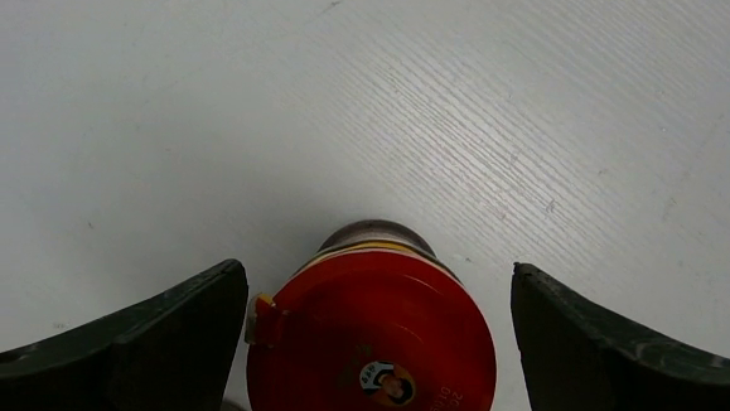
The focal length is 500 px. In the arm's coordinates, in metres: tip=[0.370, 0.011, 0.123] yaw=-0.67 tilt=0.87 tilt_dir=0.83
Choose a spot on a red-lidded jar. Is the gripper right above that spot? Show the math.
Red-lidded jar: pixel (372, 383)
Where the gripper would land: (376, 273)
Gap right in the image ≈ -0.002 m
Gap up in the image ≈ -0.025 m
Image right, in the arm's axes = (cos(yaw), sin(yaw)) = (cos(-0.67), sin(-0.67)) = (0.784, -0.621)
Image up, in the arm's axes = (-sin(yaw), cos(yaw)) = (0.621, 0.784)
Move = gap right · image right + gap up · image up = -0.002 · (0.784, -0.621) + (-0.025) · (0.621, 0.784) = (-0.017, -0.018) m
Target = tip + move = (0.370, 0.011) + (-0.017, -0.018) = (0.353, -0.007) m
Distance to move = √((-0.017)² + (-0.018)²) = 0.025 m
Lined up (within 0.02 m)? 0.025 ≥ 0.02, so no
